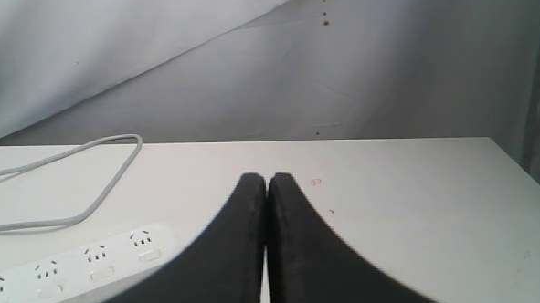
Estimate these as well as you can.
to point at the power strip at (68, 273) how must the gripper move in left right and up down
Use m. Number only. Use signs: + is right and down.
=> [-0.165, +0.205]
How far forward along the tool axis does the power strip at (68, 273) sit relative to the gripper's fingertips, in m? Number only.
=> 0.219
